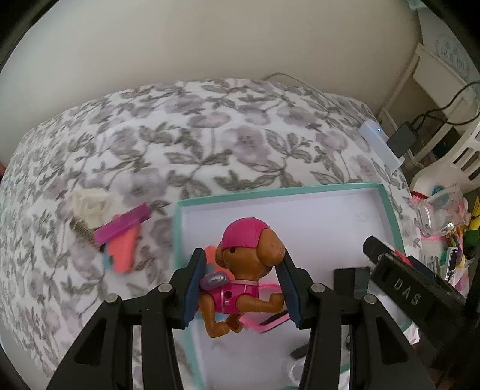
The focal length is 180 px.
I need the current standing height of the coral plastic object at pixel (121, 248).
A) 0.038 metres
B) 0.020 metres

B)

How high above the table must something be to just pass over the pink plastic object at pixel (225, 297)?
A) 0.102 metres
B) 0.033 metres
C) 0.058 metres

A)

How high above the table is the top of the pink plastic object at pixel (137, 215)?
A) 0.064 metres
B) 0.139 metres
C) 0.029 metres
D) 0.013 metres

C)

